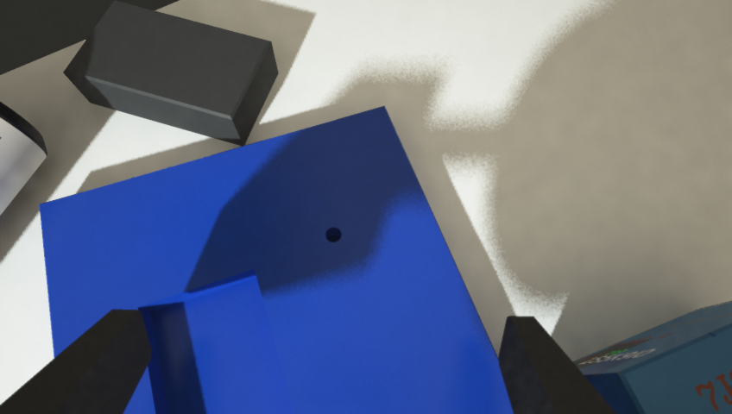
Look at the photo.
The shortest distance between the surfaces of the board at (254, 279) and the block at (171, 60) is 0.7 centimeters.
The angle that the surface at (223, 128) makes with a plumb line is 0 deg.
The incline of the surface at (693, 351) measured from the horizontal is 0 deg.
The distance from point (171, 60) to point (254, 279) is 9.0 centimeters.
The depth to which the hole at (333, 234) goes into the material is 0.9 centimeters.
